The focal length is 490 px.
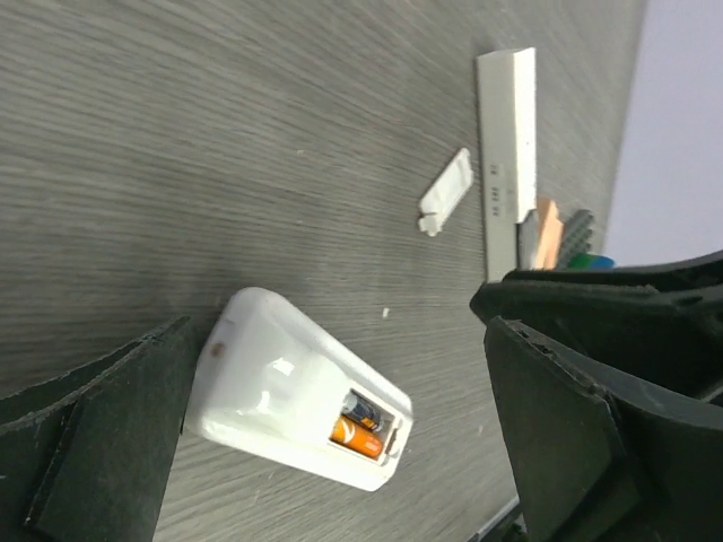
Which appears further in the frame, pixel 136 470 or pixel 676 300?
pixel 676 300

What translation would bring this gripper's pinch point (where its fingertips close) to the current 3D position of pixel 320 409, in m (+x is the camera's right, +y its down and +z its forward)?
(-0.011, 0.031, 0.028)

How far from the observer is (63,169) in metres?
0.12

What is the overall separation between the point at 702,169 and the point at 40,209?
736mm

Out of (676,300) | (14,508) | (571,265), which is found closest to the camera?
(14,508)

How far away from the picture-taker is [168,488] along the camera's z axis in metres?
0.15

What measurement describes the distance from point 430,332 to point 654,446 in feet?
0.70

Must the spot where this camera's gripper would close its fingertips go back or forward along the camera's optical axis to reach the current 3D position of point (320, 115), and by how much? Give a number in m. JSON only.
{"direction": "forward", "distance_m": 0.036}

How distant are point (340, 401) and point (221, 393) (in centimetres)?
5.4

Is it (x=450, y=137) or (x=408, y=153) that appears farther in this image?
(x=450, y=137)

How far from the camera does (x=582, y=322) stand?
18.6cm

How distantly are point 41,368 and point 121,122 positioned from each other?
0.07 meters

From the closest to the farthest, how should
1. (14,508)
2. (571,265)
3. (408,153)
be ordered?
(14,508), (408,153), (571,265)

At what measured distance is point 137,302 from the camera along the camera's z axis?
137mm

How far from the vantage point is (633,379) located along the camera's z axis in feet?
0.32

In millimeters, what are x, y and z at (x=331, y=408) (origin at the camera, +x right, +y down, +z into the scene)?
(-11, 51, 181)

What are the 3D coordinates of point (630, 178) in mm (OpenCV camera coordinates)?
(370, -126, 668)

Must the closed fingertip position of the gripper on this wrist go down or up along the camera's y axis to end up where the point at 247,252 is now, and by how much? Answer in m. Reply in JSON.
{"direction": "up", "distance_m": 0.025}

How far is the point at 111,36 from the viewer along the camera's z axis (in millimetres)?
121

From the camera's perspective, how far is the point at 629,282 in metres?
0.21

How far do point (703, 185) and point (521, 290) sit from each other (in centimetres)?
57.7

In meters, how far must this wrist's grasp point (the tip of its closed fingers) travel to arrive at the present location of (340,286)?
0.06

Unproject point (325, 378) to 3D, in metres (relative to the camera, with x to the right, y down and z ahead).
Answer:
(-0.013, 0.039, 0.177)

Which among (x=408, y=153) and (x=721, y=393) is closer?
(x=721, y=393)

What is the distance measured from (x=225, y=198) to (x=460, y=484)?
29.6cm

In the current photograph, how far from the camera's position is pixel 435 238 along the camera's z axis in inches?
10.75

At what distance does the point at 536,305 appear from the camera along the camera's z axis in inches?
7.69
